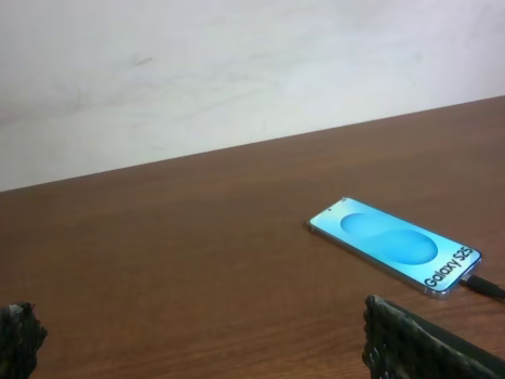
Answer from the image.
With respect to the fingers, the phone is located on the right.
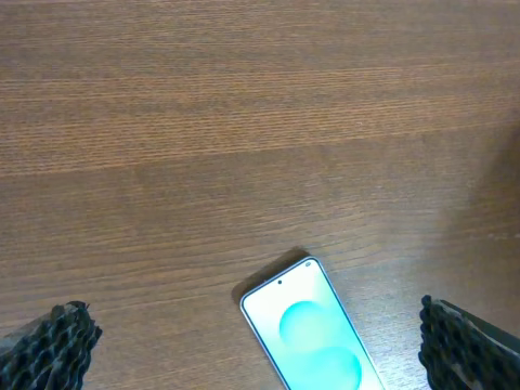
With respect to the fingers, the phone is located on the right.
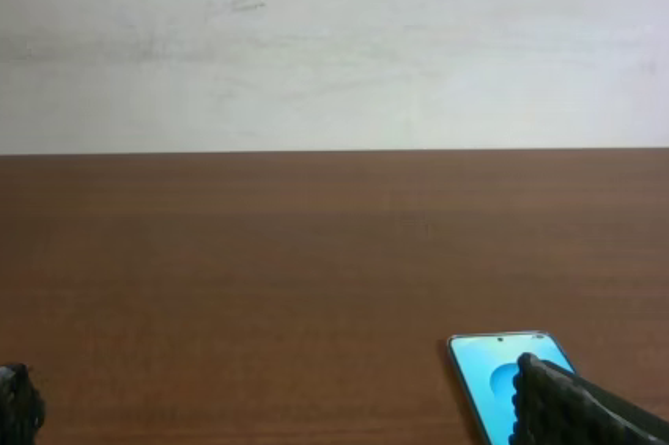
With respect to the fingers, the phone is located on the right.
